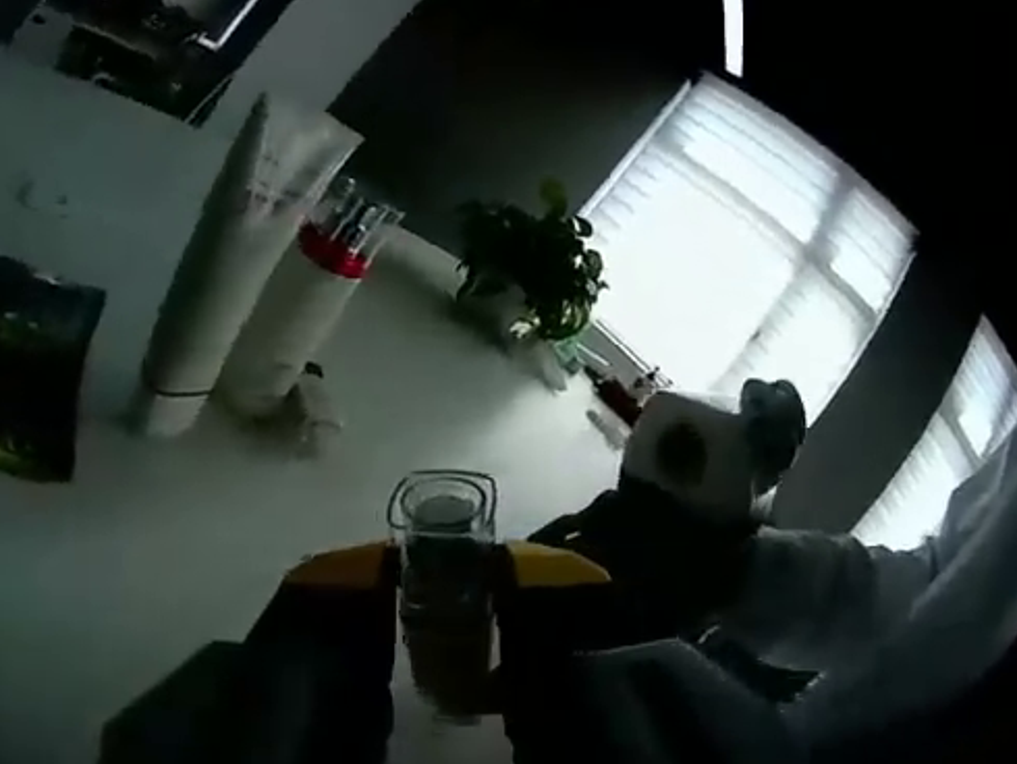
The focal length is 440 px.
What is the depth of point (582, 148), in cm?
240.3
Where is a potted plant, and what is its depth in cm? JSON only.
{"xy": [530, 266], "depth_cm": 90.8}
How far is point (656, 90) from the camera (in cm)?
218.7
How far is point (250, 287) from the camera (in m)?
0.182
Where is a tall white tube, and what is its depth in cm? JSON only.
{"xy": [285, 156], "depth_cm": 15.3}
